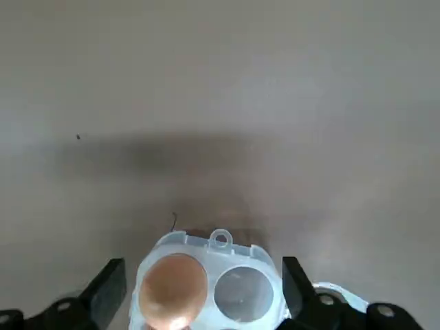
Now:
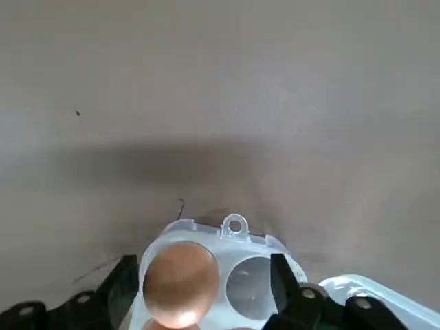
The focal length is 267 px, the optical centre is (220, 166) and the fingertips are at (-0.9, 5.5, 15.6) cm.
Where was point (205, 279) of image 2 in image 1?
[194, 287]
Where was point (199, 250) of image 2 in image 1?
[189, 261]
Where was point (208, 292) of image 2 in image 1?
[197, 299]
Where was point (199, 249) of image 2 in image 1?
[189, 260]
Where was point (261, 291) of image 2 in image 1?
[248, 295]
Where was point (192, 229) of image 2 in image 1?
[183, 243]
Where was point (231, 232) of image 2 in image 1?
[217, 245]
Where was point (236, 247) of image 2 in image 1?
[222, 258]
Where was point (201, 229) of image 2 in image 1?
[191, 242]
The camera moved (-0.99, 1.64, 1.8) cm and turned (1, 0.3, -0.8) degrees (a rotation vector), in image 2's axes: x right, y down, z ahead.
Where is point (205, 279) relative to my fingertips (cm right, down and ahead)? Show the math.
Match in image 1: (194, 287)
Lens distortion: small
With the camera's turn undone = (194, 287) rotated by (-1, -0.3, 0.8) degrees = (191, 292)
Disparity in x = 191 - 205 = -14 px
Pixels from centre = 191 - 220 = -29 px
Depth = (focal length * move right - pixels from centre * move ahead) / disparity = (267 * (-0.99) - (-29) * 1.8) / (-14) = (-264.33 - (-52.2)) / (-14) = -212.13 / (-14) = 15.2 cm
Right of the camera = (x - centre x) * depth / focal length = (205 - 220) * 15.2 / 267 = -0.9 cm
Down from the camera = (y - centre y) * depth / focal length = (279 - 166) * 15.2 / 267 = 6.4 cm
From the fingertips = (right, down, depth) - fingertips = (-0.9, 6.4, 15.2) - (-0.9, 5.5, 15.6) = (0.0, 0.9, -0.4) cm
Would closing now pinch that exact spot? yes
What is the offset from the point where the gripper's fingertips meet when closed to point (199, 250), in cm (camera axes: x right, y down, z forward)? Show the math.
Match in image 1: (189, 261)
Lens distortion: small
With the camera's turn undone = (189, 261) rotated by (-1, -0.3, 0.8) degrees = (186, 266)
Disparity in y = 266 - 250 = 16 px
Pixels from centre = 266 - 166 = 100 px
Depth = (focal length * move down - pixels from centre * move ahead) / disparity = (267 * 1.64 - 100 * 1.8) / 16 = (437.88 - 180) / 16 = 257.88 / 16 = 16.1 cm
Right of the camera = (x - centre x) * depth / focal length = (199 - 220) * 16.1 / 267 = -1.3 cm
Down from the camera = (y - centre y) * depth / focal length = (250 - 166) * 16.1 / 267 = 5.1 cm
From the fingertips = (right, down, depth) - fingertips = (-1.3, 5.1, 16.1) - (-0.9, 5.5, 15.6) = (-0.4, -0.4, 0.5) cm
Would closing now pinch that exact spot? maybe
